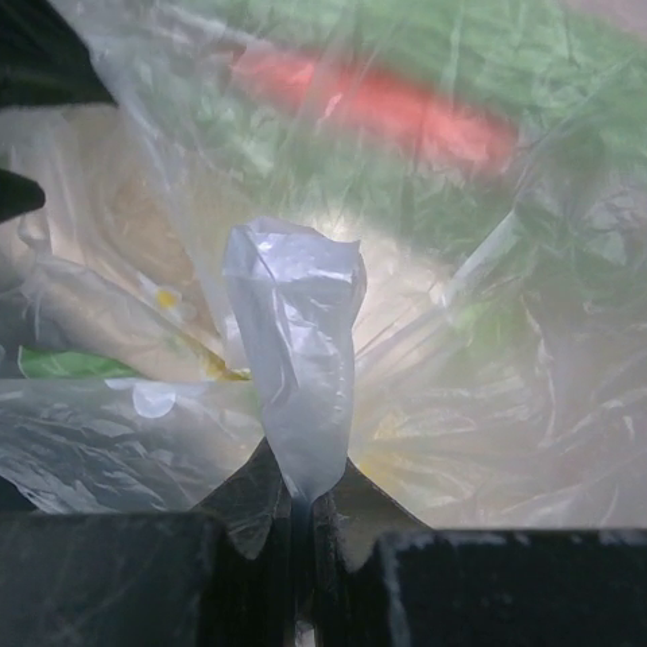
Measured end to end, the carrot at (x=449, y=134) is approximately 6.0 inches.
A gripper closing on the carrot at (x=449, y=134) needs an opening of about 1.3 inches.
From the lens, the plastic bag at (x=537, y=158) is about 11.7 inches away.
